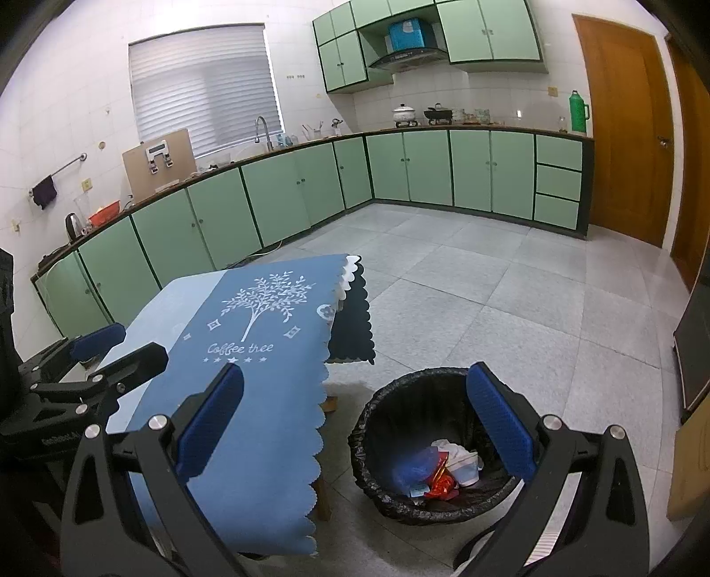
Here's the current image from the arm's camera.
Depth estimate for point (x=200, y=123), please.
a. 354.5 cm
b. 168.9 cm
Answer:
b.
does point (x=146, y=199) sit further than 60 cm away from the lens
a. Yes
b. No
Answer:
a.
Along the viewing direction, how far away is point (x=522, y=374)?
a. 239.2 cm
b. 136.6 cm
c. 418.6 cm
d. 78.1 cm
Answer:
d.
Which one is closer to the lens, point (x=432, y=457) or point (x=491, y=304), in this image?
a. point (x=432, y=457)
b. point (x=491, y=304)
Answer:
a.
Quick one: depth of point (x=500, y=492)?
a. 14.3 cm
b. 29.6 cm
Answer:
b.
